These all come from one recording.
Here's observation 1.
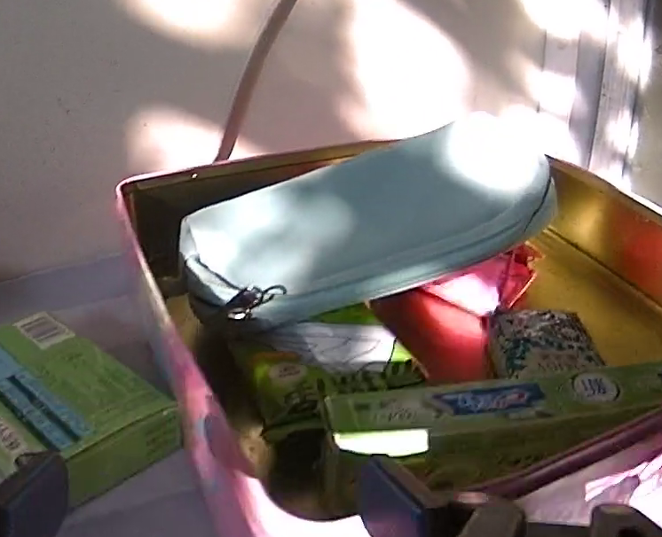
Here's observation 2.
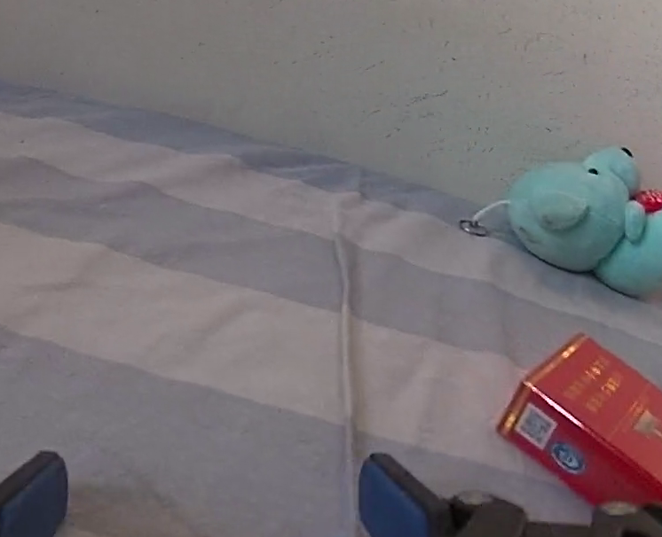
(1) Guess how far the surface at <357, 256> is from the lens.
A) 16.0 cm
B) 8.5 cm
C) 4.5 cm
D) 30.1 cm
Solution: D
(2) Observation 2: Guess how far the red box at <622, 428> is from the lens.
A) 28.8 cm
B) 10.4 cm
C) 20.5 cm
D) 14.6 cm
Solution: C
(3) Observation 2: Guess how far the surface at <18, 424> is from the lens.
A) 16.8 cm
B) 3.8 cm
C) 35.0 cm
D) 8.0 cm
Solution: A
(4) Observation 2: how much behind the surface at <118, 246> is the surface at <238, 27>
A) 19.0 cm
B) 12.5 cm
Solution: B
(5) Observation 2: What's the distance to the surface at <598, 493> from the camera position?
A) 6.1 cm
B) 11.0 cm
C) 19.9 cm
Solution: C
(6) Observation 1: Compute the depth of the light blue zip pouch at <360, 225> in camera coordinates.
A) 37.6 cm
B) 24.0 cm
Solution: A
